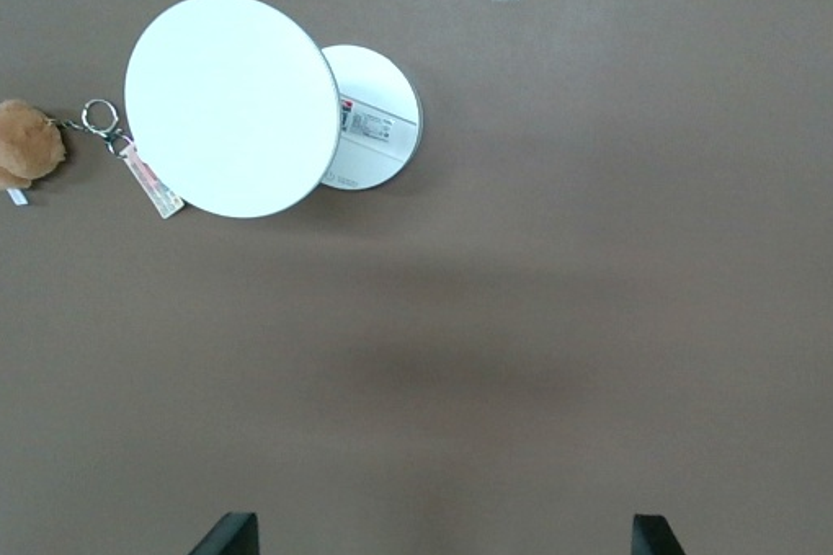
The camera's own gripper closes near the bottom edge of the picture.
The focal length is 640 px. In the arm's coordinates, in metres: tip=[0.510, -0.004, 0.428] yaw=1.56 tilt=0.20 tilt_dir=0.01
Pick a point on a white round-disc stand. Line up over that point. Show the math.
White round-disc stand: pixel (232, 105)
Where the gripper would land: (472, 221)
Gap right in the picture ≈ -0.123 m
Gap up in the picture ≈ 0.107 m
Picture right, in the arm's axes = (cos(yaw), sin(yaw)) = (cos(1.56), sin(1.56)) = (0.011, 1.000)
Picture up, in the arm's axes = (-sin(yaw), cos(yaw)) = (-1.000, 0.011)
Move = gap right · picture right + gap up · picture up = -0.123 · (0.011, 1.000) + 0.107 · (-1.000, 0.011) = (-0.108, -0.122) m
Goal = tip + move = (0.510, -0.004) + (-0.108, -0.122) = (0.402, -0.126) m
Length of the move = √((-0.108)² + (-0.122)²) = 0.163 m
Lined up before moving (within 0.02 m)? 0.163 ≥ 0.02, so no
